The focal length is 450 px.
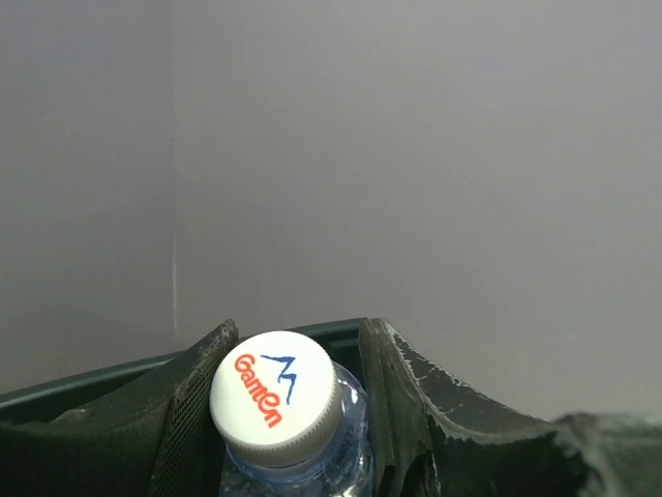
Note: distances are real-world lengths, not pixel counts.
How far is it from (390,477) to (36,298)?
0.416 metres

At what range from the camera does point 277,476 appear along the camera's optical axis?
0.095 m

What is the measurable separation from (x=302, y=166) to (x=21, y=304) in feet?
0.964

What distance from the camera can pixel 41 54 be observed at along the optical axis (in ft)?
1.098

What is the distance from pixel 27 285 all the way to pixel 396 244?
0.353m

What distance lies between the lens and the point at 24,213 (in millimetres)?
363

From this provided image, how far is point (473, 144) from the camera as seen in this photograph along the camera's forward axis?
40.9cm

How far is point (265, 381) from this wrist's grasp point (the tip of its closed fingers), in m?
0.053

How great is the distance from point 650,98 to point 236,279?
1.558ft

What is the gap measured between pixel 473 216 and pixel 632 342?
0.204 m

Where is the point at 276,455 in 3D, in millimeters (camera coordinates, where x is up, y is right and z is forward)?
(-41, -11, 89)

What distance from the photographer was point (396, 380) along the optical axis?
9.3 centimetres

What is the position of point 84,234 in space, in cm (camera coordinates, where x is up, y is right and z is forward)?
(1.4, -24.3, 43.5)

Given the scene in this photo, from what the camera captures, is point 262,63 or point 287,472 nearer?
point 287,472

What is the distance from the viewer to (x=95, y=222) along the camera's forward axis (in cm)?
44.5

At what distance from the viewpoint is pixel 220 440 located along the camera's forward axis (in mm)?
107

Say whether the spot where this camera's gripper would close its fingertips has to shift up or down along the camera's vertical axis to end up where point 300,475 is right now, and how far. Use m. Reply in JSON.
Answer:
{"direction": "down", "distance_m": 0.024}

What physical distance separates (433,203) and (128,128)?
317 millimetres

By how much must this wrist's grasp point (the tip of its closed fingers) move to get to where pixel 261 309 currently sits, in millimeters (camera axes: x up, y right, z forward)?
(-56, -87, 450)

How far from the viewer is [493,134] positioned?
39.9 cm

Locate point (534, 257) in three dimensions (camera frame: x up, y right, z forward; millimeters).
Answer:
(-9, 201, 437)

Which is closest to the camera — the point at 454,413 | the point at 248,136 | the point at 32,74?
the point at 454,413

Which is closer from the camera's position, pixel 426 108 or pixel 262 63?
pixel 426 108

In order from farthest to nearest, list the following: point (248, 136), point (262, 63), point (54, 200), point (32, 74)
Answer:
point (248, 136) > point (262, 63) > point (54, 200) > point (32, 74)

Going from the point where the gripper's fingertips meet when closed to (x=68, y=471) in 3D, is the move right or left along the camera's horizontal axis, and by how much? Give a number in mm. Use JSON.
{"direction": "left", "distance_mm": 20}

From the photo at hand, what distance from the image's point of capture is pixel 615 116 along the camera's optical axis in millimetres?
360

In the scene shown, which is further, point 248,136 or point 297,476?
point 248,136
